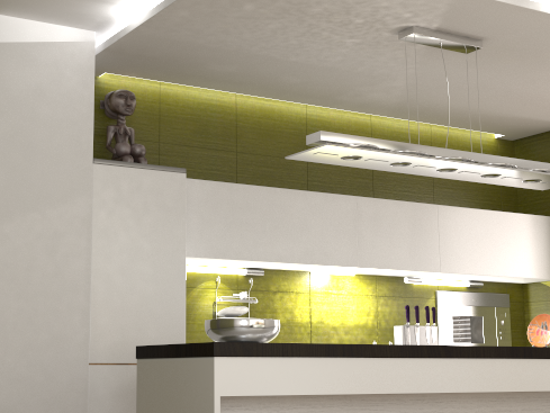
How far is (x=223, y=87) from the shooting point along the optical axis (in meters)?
5.83

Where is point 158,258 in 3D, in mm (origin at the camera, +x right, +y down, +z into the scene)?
(-601, 266, 5103)

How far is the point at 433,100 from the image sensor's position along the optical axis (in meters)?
6.22

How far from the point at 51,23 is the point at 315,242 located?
198cm

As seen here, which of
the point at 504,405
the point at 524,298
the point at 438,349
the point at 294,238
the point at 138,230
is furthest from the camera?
the point at 524,298

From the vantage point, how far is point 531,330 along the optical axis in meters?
5.39

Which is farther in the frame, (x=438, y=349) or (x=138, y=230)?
(x=138, y=230)

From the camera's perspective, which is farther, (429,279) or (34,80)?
(429,279)

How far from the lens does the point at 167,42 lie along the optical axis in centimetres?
501

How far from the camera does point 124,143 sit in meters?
5.30

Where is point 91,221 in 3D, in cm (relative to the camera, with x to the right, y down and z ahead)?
(-91, 7, 492)

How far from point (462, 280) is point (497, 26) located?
2.42 metres

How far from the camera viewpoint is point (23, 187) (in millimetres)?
4748

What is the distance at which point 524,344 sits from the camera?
712 cm

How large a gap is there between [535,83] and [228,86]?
5.85ft

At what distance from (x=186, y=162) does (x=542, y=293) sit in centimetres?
279

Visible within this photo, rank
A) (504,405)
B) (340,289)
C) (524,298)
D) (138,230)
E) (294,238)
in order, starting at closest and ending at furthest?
(504,405) < (138,230) < (294,238) < (340,289) < (524,298)

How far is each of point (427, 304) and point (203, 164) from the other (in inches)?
73.5

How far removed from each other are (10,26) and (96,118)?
0.86m

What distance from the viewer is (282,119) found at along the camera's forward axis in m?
6.24

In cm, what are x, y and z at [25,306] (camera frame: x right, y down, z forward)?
(-118, 47, 467)

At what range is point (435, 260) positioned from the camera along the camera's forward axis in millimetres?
6323

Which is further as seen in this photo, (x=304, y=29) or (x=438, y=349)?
(x=304, y=29)
